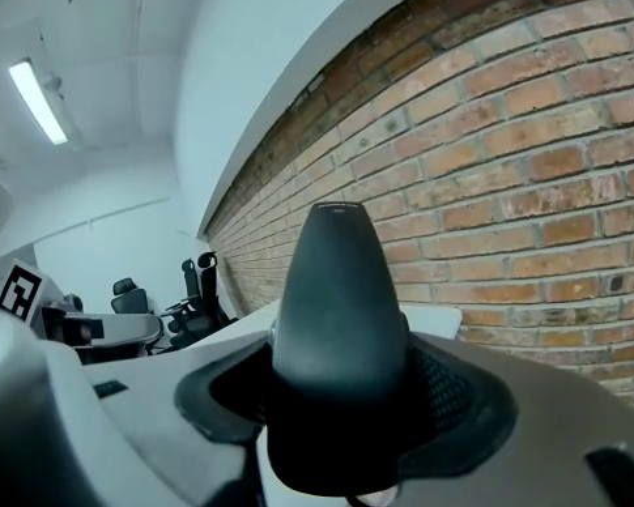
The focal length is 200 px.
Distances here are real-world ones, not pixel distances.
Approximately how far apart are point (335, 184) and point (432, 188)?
27.8cm

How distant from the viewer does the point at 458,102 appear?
0.236 m

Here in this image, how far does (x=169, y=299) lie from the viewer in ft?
7.977

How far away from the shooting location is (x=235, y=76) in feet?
1.710

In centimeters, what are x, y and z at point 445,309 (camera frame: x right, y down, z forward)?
(29.6, 13.9, 40.5)

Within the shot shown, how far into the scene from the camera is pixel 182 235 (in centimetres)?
255.7

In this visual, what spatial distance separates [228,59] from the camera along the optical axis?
1.739 ft

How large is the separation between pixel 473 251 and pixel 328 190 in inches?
16.49

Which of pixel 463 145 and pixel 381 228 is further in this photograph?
pixel 381 228

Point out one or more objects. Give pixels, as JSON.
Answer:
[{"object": "handset", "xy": [331, 309]}]

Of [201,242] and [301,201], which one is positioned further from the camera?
[201,242]

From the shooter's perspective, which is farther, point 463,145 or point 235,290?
point 235,290

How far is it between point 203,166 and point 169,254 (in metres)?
1.931

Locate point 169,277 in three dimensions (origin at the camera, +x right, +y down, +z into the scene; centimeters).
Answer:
(-201.2, 36.7, 245.1)

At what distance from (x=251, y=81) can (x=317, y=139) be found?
274mm

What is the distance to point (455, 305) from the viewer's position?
1.267ft

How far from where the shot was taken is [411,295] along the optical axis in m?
0.475

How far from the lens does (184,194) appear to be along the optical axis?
2.222 m
